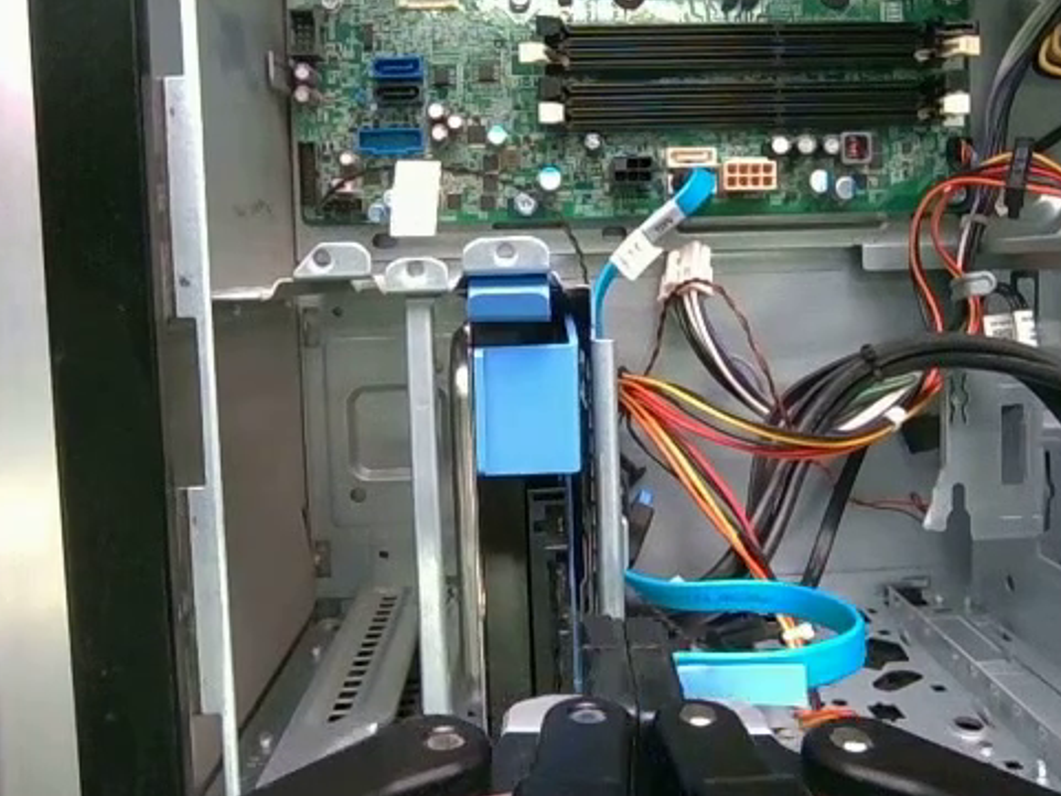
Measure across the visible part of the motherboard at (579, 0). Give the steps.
Actual size ≈ 24.3 cm
Edge pixels: (290, 0), (969, 0)
Size in the image = 969 − 290 = 679 px
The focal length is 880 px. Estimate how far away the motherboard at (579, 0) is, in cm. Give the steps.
Distance from the camera = focal length × actual size / size in the image = 880 × 24.3 / 679 = 31.5 cm
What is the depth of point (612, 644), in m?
0.15
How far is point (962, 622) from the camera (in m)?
0.32
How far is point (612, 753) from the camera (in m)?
0.10
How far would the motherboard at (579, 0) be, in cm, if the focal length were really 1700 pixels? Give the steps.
Distance from the camera = focal length × actual size / size in the image = 1700 × 24.3 / 679 = 60.8 cm
